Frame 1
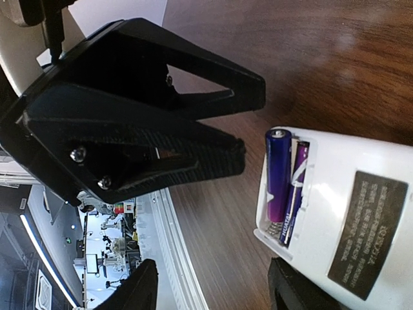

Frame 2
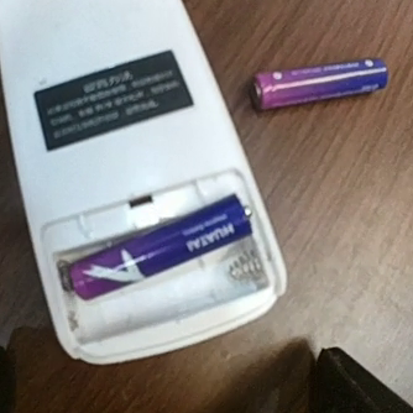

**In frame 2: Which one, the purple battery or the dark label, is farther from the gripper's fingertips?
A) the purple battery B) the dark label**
B

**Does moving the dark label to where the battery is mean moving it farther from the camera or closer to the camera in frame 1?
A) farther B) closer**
A

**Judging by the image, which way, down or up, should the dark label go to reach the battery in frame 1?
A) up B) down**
A

